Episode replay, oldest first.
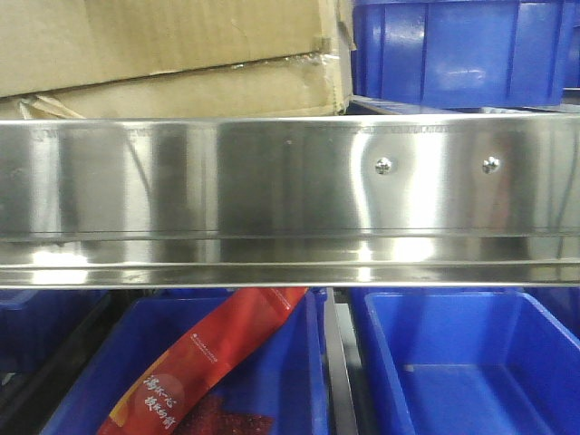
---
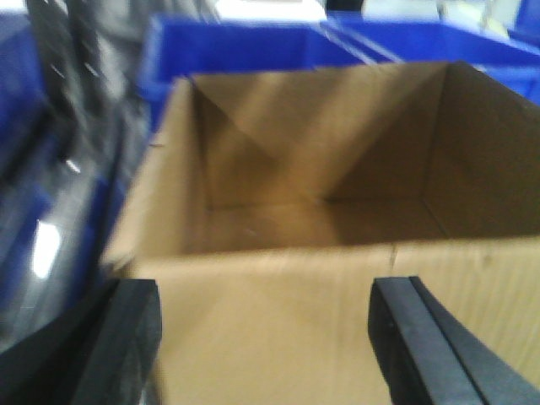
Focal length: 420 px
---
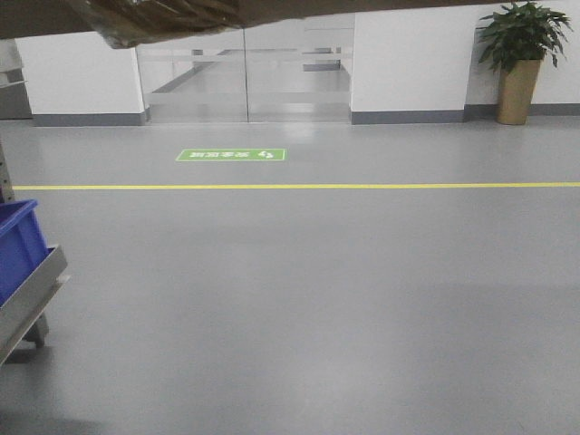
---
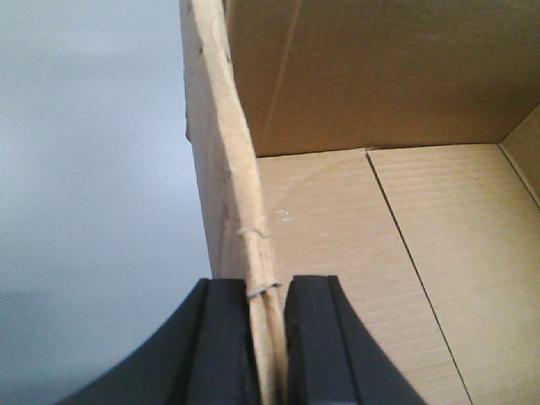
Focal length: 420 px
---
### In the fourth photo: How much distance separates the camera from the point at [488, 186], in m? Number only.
0.381

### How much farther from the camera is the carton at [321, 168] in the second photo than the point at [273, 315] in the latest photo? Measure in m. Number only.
0.459

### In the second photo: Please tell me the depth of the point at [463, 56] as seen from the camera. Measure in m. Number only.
0.879

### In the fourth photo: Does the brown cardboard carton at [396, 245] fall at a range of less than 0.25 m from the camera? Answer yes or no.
No.

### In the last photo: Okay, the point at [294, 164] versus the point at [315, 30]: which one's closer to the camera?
point at [315, 30]

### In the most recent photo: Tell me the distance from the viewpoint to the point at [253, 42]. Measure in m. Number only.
0.247

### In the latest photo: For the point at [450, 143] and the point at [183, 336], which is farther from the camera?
point at [450, 143]

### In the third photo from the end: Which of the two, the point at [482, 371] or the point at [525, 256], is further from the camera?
point at [525, 256]

